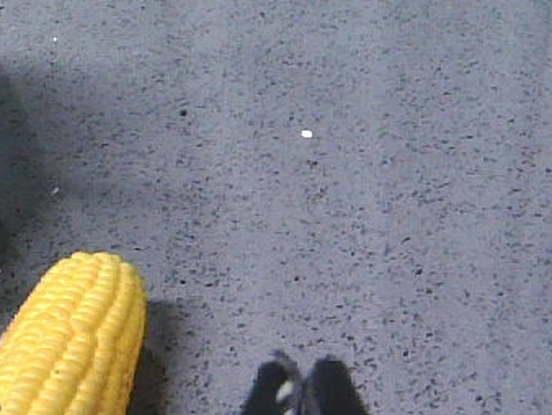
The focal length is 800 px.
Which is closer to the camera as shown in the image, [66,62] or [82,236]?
[82,236]

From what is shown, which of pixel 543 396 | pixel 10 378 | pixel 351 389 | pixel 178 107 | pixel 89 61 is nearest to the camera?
pixel 351 389

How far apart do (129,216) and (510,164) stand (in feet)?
0.566

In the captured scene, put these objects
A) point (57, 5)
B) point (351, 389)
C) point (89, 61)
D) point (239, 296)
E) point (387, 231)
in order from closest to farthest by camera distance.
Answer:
point (351, 389), point (239, 296), point (387, 231), point (89, 61), point (57, 5)

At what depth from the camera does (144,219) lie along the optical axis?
35.2cm

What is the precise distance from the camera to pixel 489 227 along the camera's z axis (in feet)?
1.084

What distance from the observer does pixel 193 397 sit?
0.279 metres

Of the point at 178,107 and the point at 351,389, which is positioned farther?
the point at 178,107

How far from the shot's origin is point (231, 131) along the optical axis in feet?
1.300

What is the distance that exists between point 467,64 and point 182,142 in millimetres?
159

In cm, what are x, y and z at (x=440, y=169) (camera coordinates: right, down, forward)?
(7.5, -1.7, 36.1)

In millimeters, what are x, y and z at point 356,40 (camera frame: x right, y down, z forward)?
(46, -96, 454)

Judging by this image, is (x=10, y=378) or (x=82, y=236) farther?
(x=82, y=236)

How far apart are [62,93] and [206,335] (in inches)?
7.67

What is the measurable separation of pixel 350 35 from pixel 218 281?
201mm

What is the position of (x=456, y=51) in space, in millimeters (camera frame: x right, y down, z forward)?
(99, -86, 437)

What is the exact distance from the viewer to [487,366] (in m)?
0.278

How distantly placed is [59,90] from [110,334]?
220mm

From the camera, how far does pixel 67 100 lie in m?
0.430

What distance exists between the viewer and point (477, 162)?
363 mm

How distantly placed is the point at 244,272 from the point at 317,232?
37 millimetres

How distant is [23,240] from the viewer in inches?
13.70

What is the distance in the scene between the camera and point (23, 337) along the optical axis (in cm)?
24.6
